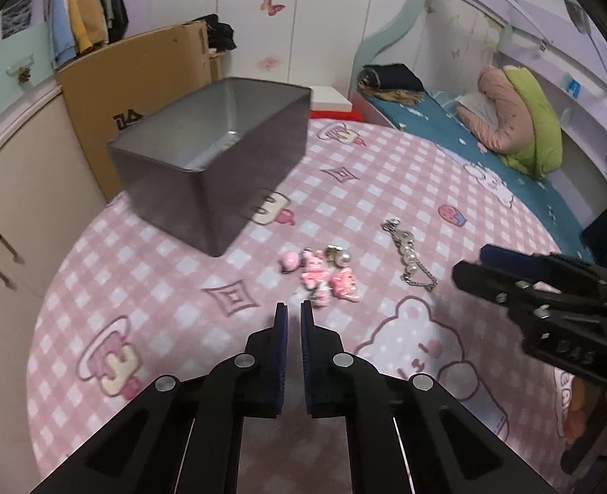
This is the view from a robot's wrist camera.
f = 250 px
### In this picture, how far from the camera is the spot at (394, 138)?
roughly 11.0 in

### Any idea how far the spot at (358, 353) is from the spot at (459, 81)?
roughly 80.0 in

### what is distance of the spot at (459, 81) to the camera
roughly 50.4 in

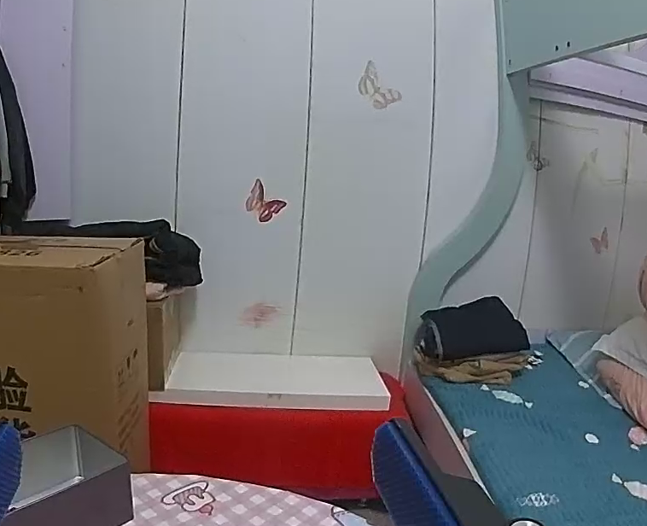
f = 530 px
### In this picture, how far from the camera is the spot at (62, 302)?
roughly 34.9 in

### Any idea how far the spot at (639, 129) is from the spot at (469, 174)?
roughly 30.4 in

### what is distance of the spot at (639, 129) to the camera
roughly 66.8 in

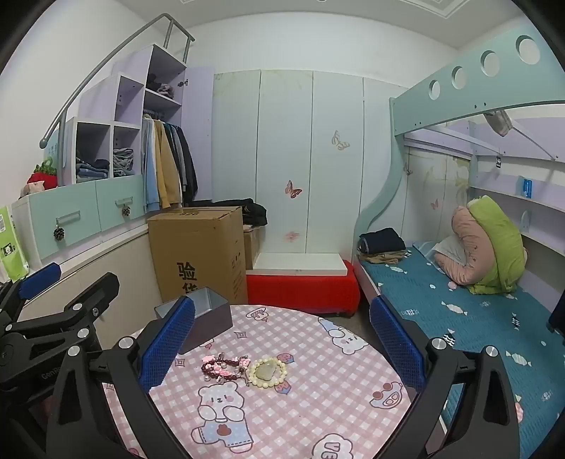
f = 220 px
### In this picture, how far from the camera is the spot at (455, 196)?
roughly 58.5 in

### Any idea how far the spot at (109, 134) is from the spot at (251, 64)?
roughly 46.9 in

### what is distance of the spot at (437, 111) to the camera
roughly 30.6 in

